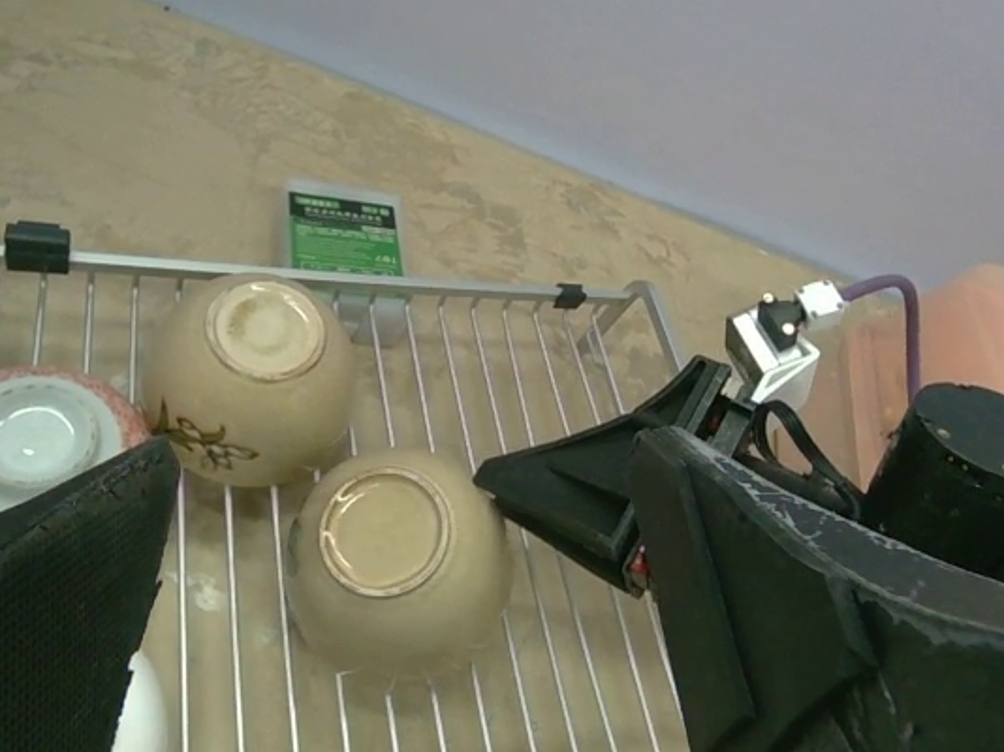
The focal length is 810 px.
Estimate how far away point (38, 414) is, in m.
0.34
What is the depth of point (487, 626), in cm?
37.0
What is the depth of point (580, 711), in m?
0.46
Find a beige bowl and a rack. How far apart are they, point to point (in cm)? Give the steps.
Beige bowl: at (399, 557), depth: about 36.1 cm
Rack: at (516, 363), depth: about 58.6 cm
Offset in the image plane: about 9.9 cm
Depth offset = 58.6 - 36.1 = 22.5 cm
Distance = sqrt(offset in the image plane^2 + depth offset^2) = sqrt(9.9^2 + 22.5^2) = 24.6 cm
